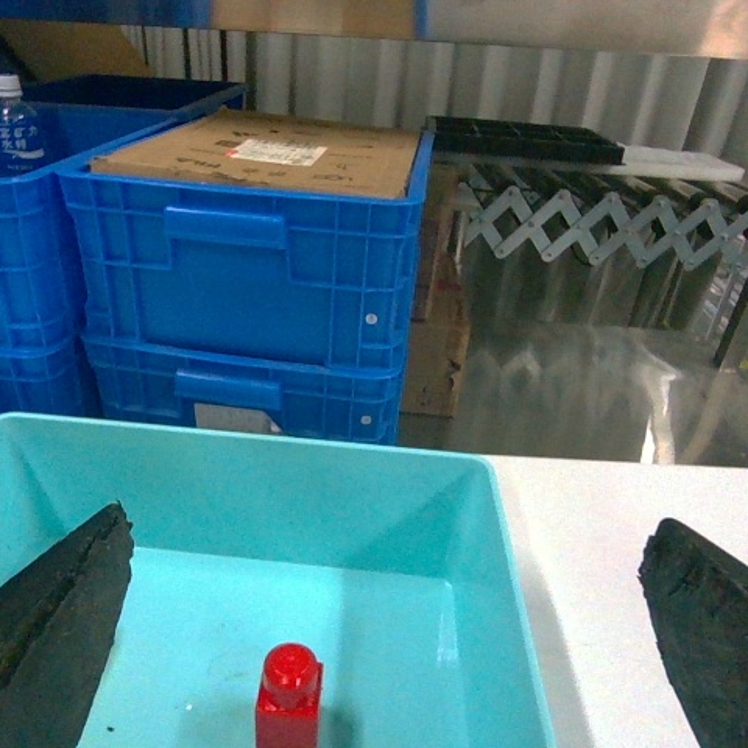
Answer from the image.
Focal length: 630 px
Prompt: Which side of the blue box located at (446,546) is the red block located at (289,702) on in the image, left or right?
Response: Left

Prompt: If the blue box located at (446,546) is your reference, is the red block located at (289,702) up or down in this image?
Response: Down

